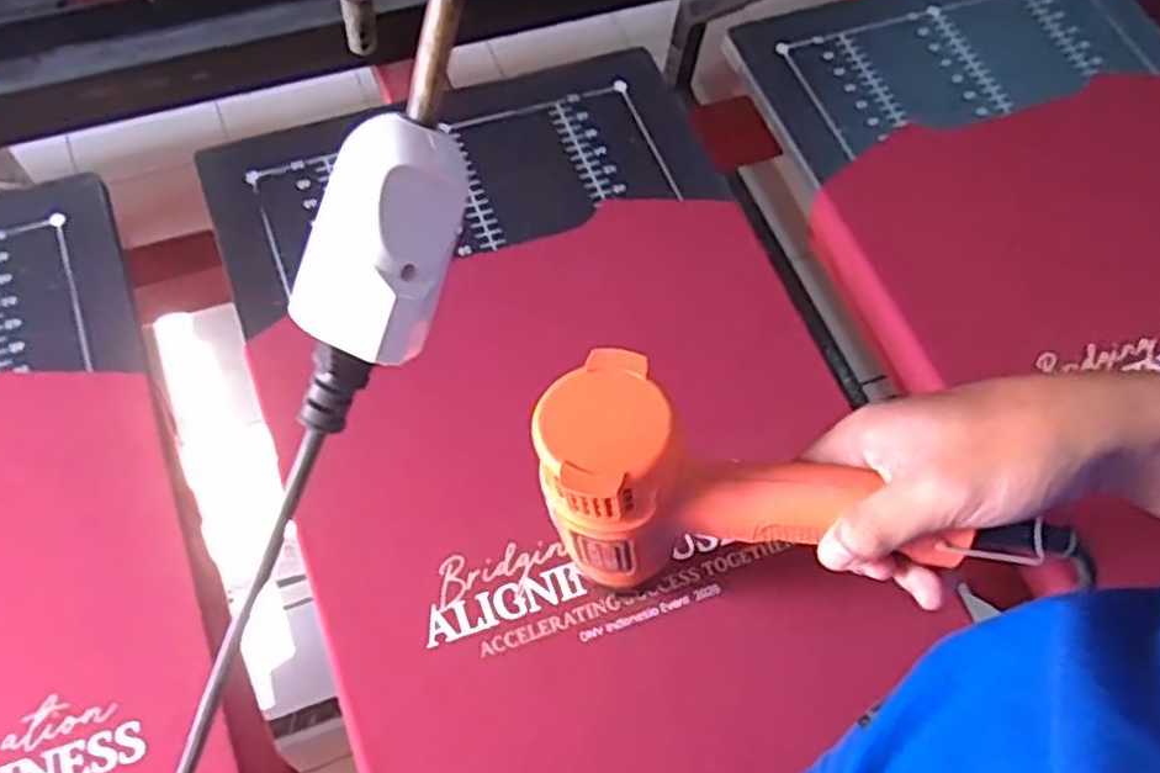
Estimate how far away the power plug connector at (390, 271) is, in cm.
24.3
